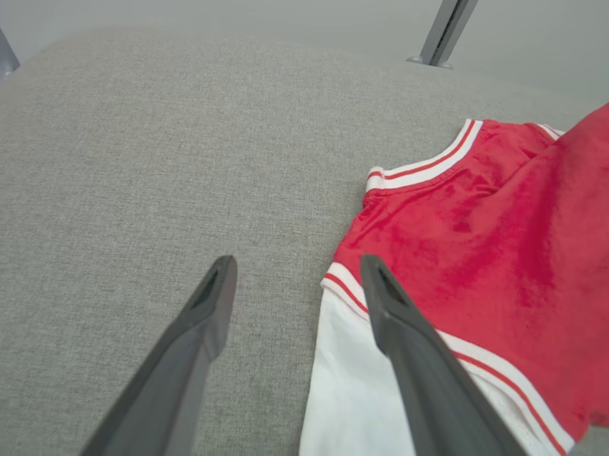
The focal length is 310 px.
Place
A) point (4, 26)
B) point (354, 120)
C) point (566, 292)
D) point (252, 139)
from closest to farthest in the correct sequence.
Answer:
point (566, 292) → point (252, 139) → point (354, 120) → point (4, 26)

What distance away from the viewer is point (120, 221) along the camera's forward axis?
7.69 inches

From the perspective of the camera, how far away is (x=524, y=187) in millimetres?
216

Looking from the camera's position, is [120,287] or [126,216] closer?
[120,287]

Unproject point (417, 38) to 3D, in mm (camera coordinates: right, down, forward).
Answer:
(239, -400, 664)

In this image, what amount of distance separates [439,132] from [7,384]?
0.346 m

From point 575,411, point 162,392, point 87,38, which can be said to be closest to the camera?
point 162,392

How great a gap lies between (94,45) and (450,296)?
0.415 metres

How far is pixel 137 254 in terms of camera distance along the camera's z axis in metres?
0.184

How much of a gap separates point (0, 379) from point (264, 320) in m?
0.133

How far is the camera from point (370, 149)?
0.259 metres

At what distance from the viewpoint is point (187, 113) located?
0.262 metres

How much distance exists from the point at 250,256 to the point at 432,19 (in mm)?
690

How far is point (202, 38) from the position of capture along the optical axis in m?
0.363

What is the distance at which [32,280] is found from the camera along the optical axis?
17.0 centimetres

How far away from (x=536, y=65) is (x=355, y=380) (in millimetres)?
846

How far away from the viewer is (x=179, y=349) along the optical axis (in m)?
0.068

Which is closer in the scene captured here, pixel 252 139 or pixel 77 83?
pixel 252 139

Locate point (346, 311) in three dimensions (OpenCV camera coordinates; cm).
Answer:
(2.2, 4.5, 16.5)

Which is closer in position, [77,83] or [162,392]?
[162,392]

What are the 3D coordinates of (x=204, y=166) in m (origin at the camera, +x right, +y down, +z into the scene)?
(-0.072, -0.044, 0.227)

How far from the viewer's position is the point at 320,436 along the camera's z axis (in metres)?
0.142

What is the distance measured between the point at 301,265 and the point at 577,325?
6.60 inches
